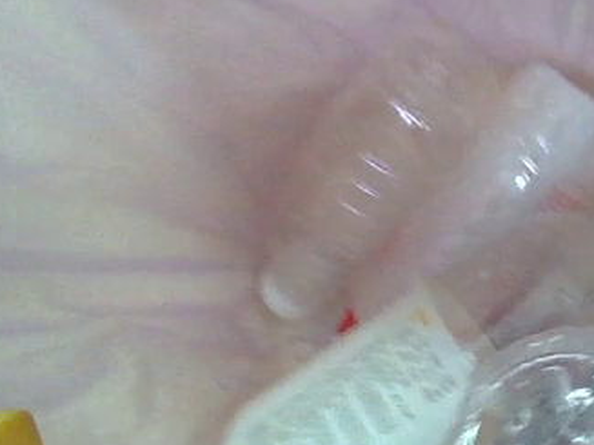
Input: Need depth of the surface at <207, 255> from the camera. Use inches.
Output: 14.9 inches
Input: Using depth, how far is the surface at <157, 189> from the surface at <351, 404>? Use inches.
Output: 7.1 inches
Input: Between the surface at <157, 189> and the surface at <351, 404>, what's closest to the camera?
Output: the surface at <351, 404>
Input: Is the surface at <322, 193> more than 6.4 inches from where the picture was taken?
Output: yes
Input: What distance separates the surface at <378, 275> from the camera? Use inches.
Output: 13.3 inches
